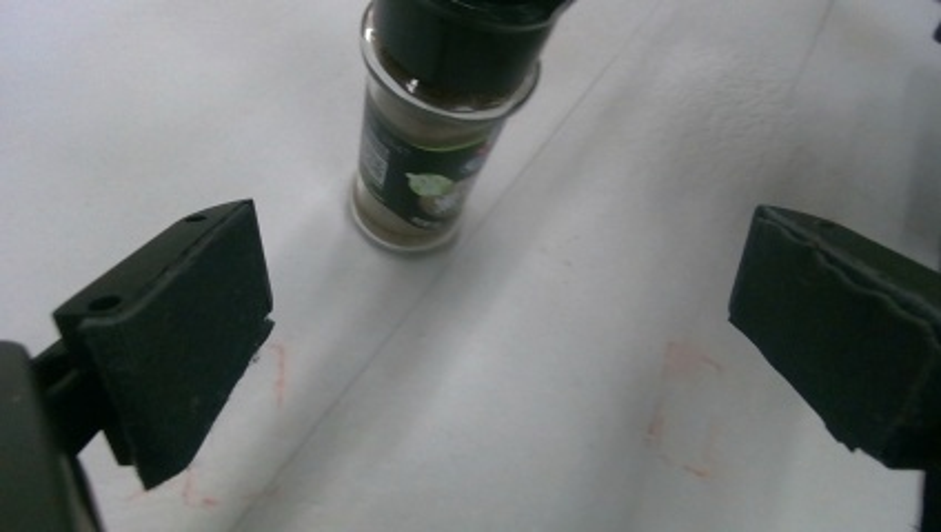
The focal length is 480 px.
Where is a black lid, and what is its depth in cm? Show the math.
Pixel: (464, 43)
Edges: (382, 47), (540, 47)
Size in the image = 540 − 382 = 158 px
Real size ≈ 3.2 cm
Depth = focal length × real size ÷ size in the image = 480 × 3.2 ÷ 158 = 9.7 cm
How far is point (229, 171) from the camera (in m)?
0.17
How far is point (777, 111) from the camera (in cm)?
26.4
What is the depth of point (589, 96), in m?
0.23
